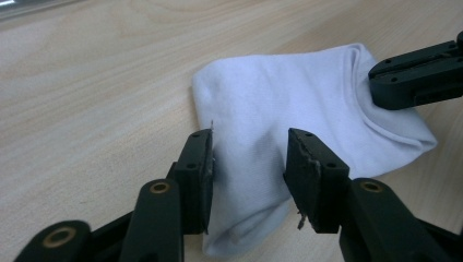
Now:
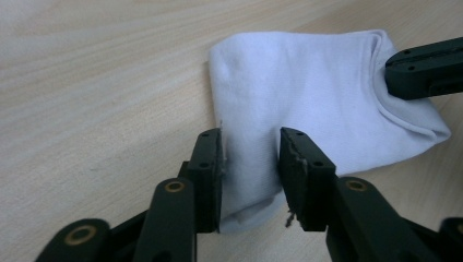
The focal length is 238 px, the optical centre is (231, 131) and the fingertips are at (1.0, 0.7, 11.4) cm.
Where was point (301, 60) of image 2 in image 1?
[282, 78]
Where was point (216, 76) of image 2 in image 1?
[200, 101]
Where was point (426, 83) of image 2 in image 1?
[410, 93]
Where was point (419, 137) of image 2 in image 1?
[406, 146]
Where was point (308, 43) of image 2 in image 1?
[287, 62]
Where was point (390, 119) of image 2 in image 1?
[375, 130]
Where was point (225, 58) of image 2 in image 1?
[206, 82]
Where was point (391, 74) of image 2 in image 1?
[374, 86]
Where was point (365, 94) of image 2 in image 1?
[349, 107]
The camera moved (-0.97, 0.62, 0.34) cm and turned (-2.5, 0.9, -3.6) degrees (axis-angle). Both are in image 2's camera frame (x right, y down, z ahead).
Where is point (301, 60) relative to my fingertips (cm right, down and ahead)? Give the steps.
Same point in image 1: (282, 78)
Lens distortion: small
With the camera's turn undone = (282, 78) rotated by (2.5, -0.9, 3.6) degrees = (282, 70)
Parallax in x = 282 - 301 = -19 px
Pixels from centre = 282 - 231 = 51 px
Depth = (focal length * move right - pixels from centre * move ahead) / parallax = (238 * (-0.97) - 51 * 0.34) / (-19) = (-230.86 - 17.34) / (-19) = -248.2 / (-19) = 13.1 cm
Right of the camera = (x - centre x) * depth / focal length = (301 - 231) * 13.1 / 238 = 3.9 cm
Down from the camera = (y - centre y) * depth / focal length = (60 - 131) * 13.1 / 238 = -3.9 cm
From the fingertips = (right, down, depth) - fingertips = (3.9, -3.9, 13.1) - (1.0, 0.7, 11.4) = (2.9, -4.6, 1.7) cm
Between the fingers? no
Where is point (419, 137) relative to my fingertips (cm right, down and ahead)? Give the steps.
Same point in image 1: (406, 146)
Lens distortion: small
With the camera's turn undone = (406, 146) rotated by (2.5, -0.9, 3.6) degrees = (399, 146)
Parallax in x = 399 - 419 = -20 px
Pixels from centre = 399 - 231 = 168 px
Depth = (focal length * move right - pixels from centre * move ahead) / parallax = (238 * (-0.97) - 168 * 0.34) / (-20) = (-230.86 - 57.12) / (-20) = -287.98 / (-20) = 14.4 cm
Right of the camera = (x - centre x) * depth / focal length = (419 - 231) * 14.4 / 238 = 11.4 cm
Down from the camera = (y - centre y) * depth / focal length = (137 - 131) * 14.4 / 238 = 0.4 cm
From the fingertips = (right, down, depth) - fingertips = (11.4, 0.4, 14.4) - (1.0, 0.7, 11.4) = (10.4, -0.3, 3.0) cm
Between the fingers? no
